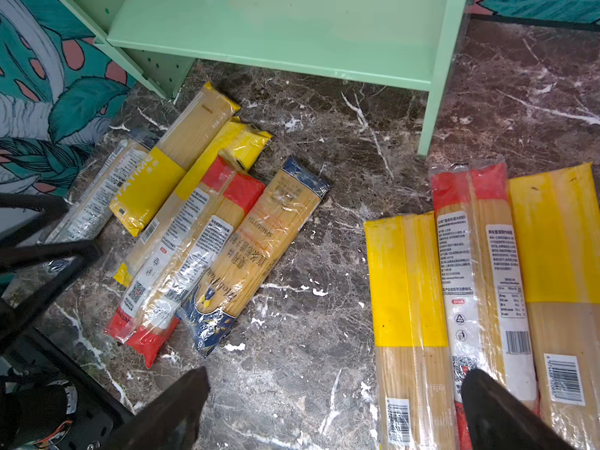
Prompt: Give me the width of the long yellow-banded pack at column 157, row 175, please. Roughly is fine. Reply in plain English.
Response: Close to 3 inches.

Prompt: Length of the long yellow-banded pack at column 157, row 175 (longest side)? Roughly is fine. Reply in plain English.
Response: 10 inches end to end.

